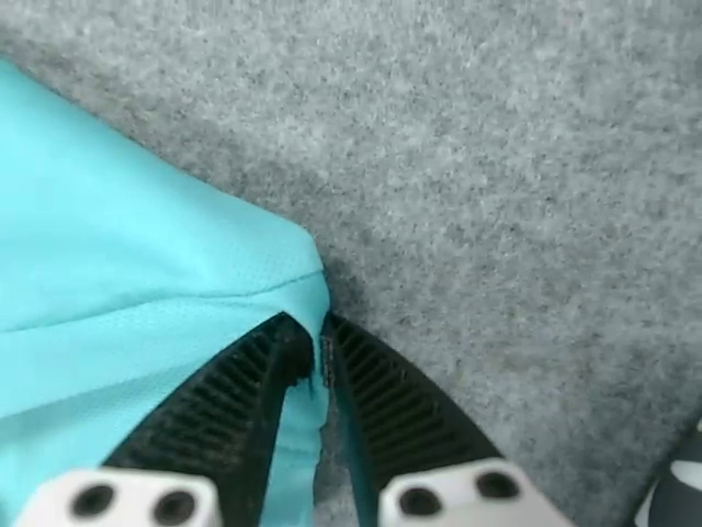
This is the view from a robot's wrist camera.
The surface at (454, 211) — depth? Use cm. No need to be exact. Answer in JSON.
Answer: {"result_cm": 13}
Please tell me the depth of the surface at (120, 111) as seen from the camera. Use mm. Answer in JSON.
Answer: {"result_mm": 133}
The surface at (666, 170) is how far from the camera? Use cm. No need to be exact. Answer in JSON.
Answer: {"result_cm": 13}
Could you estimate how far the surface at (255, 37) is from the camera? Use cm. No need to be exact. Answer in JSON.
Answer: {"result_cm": 13}
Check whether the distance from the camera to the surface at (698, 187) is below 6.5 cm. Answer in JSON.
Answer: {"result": false}
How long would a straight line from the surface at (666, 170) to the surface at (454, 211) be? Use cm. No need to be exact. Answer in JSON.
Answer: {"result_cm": 6}
